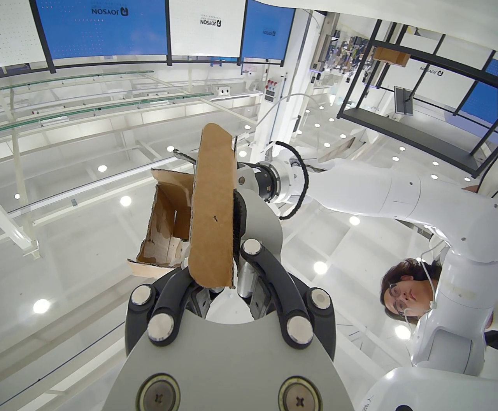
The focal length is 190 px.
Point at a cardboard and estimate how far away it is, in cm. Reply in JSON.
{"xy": [211, 223], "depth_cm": 8.8}
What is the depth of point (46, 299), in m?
2.646
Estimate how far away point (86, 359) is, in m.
2.442
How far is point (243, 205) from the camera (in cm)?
10.3
